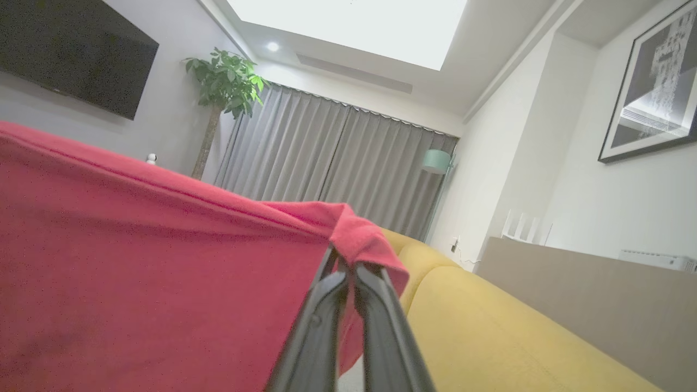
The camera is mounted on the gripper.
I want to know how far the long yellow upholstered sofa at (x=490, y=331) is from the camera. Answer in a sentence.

From the viewpoint of this photo, the long yellow upholstered sofa at (x=490, y=331) is 2.0 ft away.

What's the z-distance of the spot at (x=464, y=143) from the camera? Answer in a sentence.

In this image, the depth of the spot at (x=464, y=143) is roughly 10.2 ft.

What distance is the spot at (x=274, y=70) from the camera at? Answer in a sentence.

From the lens, the spot at (x=274, y=70) is about 12.4 ft away.

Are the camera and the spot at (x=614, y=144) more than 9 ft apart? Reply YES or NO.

NO

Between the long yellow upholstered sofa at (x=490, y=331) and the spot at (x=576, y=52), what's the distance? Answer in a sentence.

The distance of the long yellow upholstered sofa at (x=490, y=331) from the spot at (x=576, y=52) is about 6.0 ft.

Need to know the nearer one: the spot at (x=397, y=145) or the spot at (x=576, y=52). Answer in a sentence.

In this photo, of the spot at (x=397, y=145) and the spot at (x=576, y=52), the one closer to the camera is the spot at (x=576, y=52).

